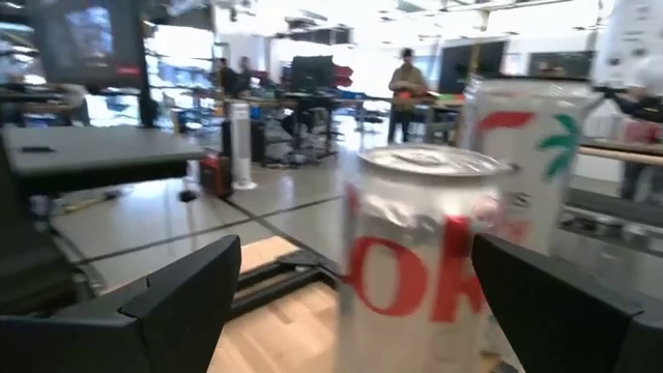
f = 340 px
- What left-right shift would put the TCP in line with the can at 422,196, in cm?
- right: 2.1 cm
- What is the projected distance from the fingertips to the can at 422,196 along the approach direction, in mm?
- 11 mm
